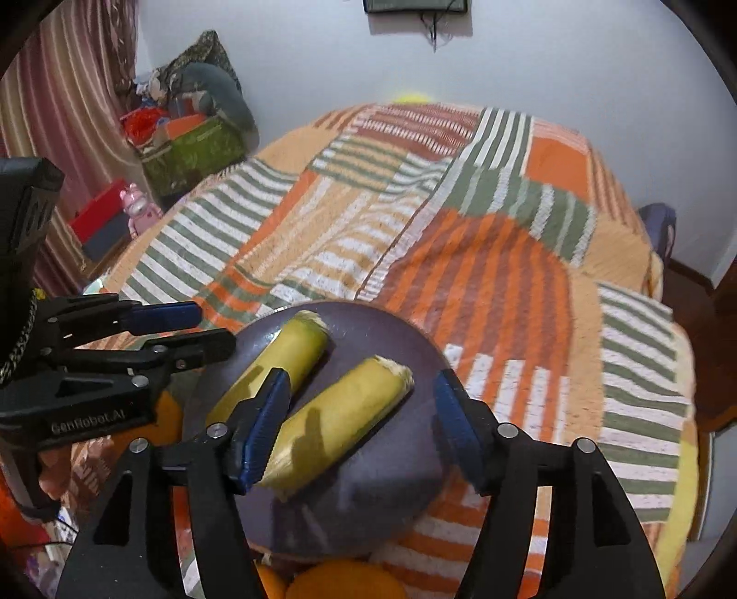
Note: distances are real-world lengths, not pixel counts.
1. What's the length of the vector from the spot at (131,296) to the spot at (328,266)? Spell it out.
Two hundred sixty-seven millimetres
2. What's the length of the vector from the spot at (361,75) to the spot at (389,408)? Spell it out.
One thousand three hundred three millimetres
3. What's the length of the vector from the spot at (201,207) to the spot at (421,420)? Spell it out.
Three hundred sixty-six millimetres
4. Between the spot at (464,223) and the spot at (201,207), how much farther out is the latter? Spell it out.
Fifty-one millimetres
